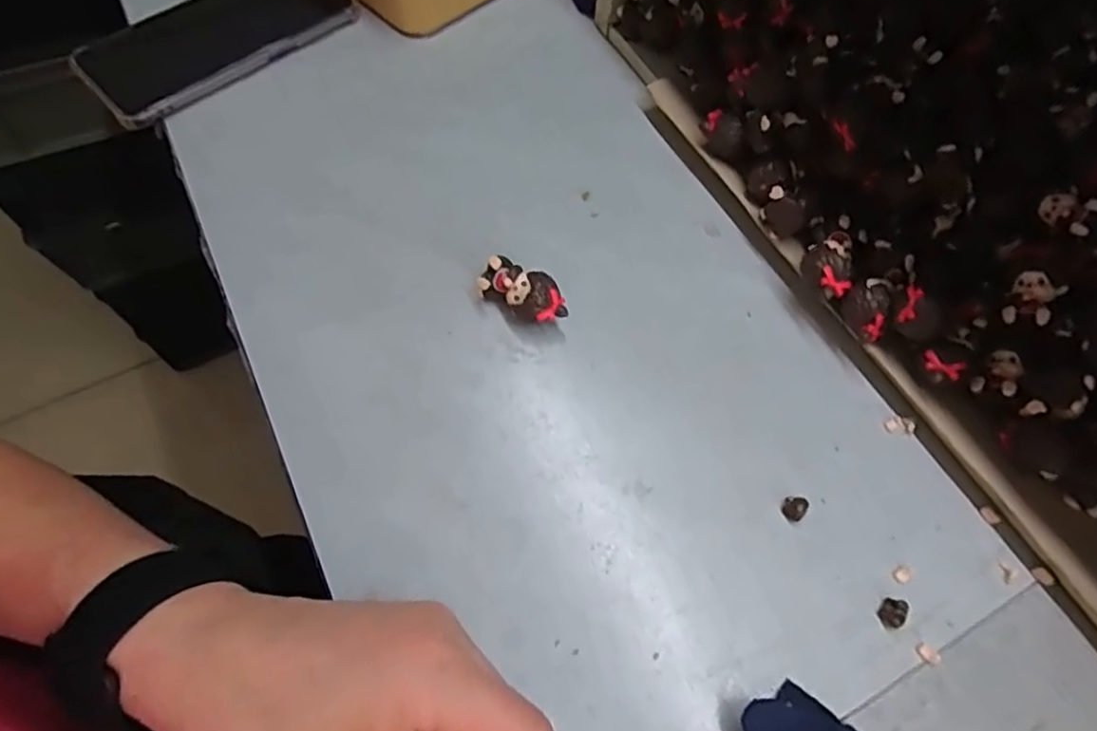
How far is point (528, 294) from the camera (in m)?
0.310
